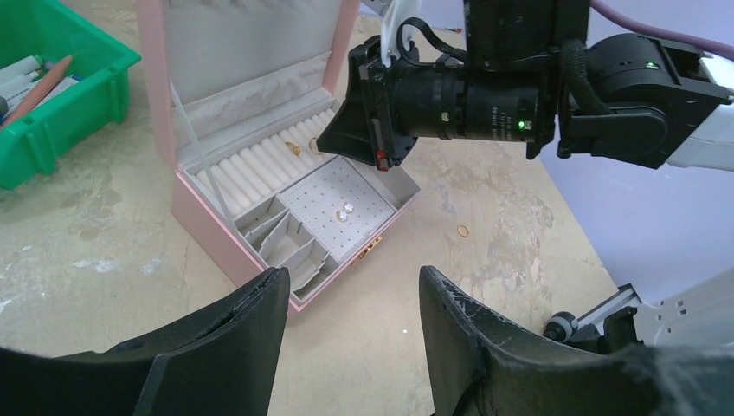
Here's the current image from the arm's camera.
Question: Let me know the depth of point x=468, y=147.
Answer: 28.4 inches.

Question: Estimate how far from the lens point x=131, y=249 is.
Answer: 14.2 inches.

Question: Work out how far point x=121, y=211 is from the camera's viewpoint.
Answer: 14.6 inches.

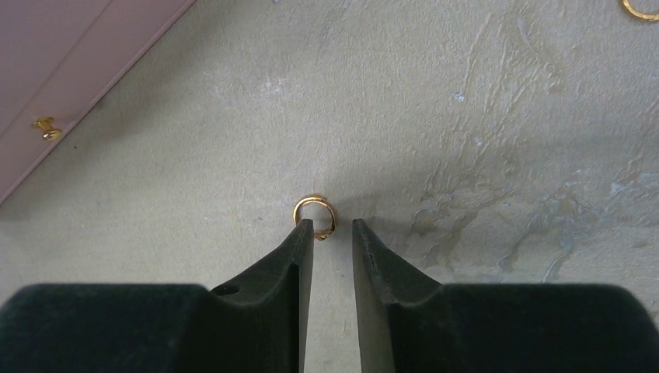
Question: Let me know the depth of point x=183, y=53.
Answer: 5.7 inches.

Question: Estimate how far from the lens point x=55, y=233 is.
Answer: 7.8 inches.

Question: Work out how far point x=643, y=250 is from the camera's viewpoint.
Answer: 5.3 inches.

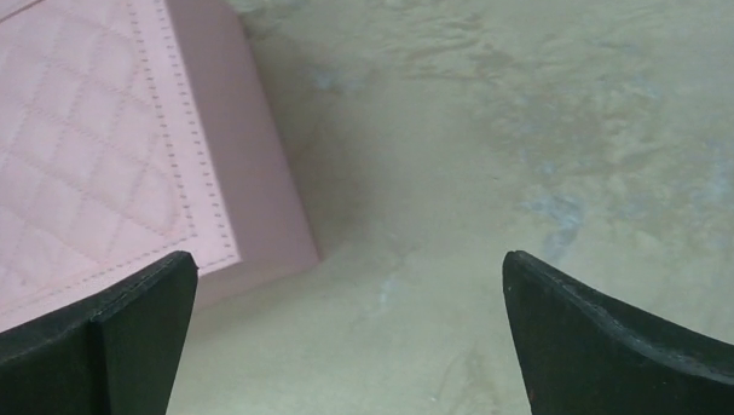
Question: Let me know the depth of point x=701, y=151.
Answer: 10.6 inches.

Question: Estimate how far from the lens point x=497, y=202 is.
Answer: 11.4 inches.

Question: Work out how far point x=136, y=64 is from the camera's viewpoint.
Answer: 8.9 inches.

